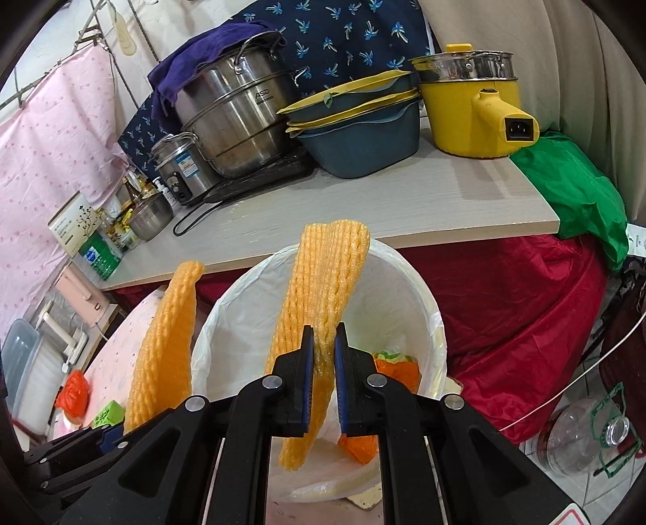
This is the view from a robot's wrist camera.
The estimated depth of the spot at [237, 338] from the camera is 28.7 centimetres.
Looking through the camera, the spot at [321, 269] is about 12.6 centimetres away.
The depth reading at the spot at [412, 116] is 30.6 centimetres.
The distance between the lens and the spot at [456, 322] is 45.0 centimetres.
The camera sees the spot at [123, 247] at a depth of 87.2 centimetres.
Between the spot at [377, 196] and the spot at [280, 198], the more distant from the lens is the spot at [280, 198].
